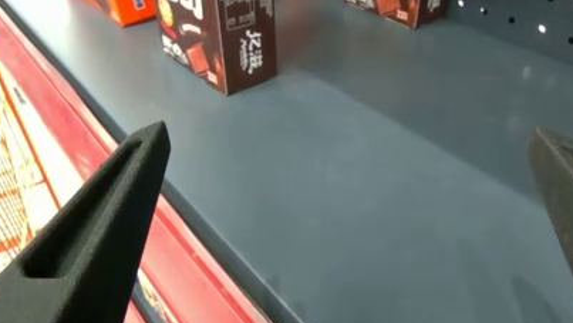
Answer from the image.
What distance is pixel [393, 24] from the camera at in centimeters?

44.2 cm or so.

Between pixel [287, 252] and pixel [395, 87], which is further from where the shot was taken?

Pixel [395, 87] is further.

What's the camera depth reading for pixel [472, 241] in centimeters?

The depth is 23.5 cm.

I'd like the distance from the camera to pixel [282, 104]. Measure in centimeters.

It's 33.3 cm away.

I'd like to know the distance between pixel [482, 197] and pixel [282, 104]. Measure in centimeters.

~15.0 cm

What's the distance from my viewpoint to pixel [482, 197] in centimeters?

Roughly 25.9 cm.

